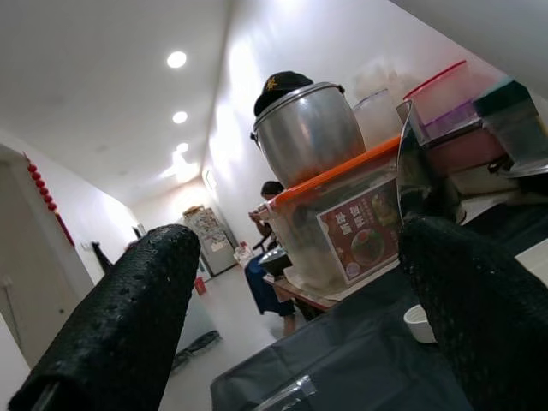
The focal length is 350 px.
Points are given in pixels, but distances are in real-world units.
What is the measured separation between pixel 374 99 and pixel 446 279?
1148 millimetres

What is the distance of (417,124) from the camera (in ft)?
3.572

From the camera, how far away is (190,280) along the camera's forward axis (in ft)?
0.307

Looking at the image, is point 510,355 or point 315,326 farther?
point 315,326

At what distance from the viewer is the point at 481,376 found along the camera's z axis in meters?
0.067

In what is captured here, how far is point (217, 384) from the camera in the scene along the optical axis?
75.1cm

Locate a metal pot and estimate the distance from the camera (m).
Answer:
(308, 128), 1.000 m

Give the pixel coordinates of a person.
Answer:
[258, 280]

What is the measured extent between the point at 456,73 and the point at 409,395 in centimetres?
104.6

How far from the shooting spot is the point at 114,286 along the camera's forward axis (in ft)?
0.223

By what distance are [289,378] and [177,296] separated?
0.616 metres

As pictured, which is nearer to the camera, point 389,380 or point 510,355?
point 510,355

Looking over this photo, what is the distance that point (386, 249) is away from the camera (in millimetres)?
940

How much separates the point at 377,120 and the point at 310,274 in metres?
0.543

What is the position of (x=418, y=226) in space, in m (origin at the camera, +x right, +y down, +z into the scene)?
(0.040, 0.006, 0.097)

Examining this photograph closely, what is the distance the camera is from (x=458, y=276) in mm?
75

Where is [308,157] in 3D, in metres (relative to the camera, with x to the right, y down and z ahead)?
(0.098, -0.140, 1.010)

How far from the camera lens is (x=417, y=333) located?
0.536 m

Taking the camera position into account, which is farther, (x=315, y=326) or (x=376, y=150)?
(x=376, y=150)
